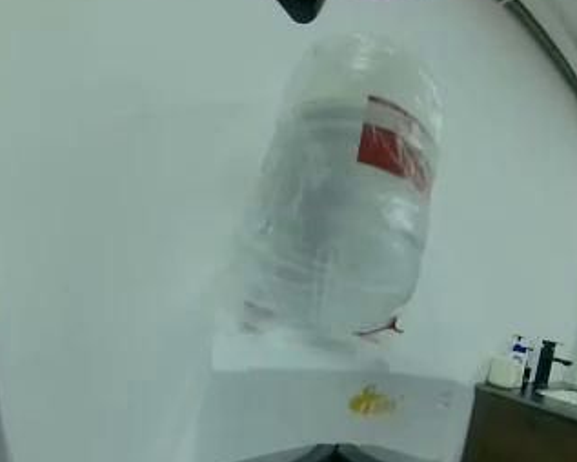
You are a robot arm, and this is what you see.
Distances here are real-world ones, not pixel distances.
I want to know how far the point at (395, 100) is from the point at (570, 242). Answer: Roughly 135.9 centimetres.
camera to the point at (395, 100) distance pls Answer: 31.7 centimetres, roughly.
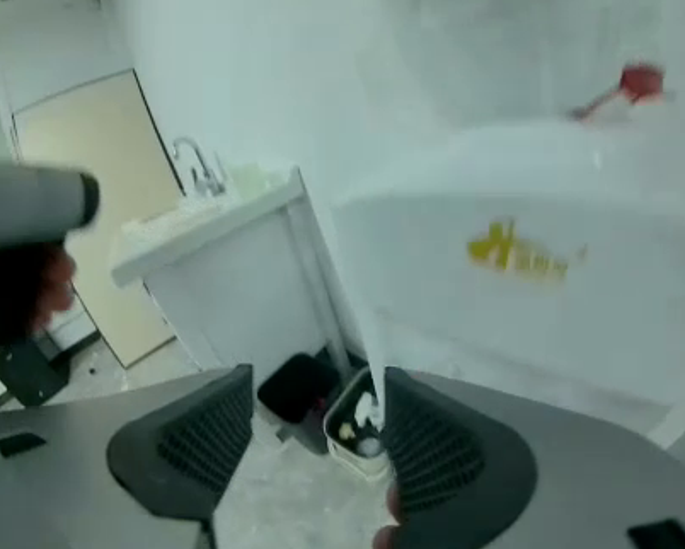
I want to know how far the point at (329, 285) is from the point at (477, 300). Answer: Roughly 70.5 centimetres.
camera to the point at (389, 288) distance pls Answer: 21.7 centimetres, roughly.
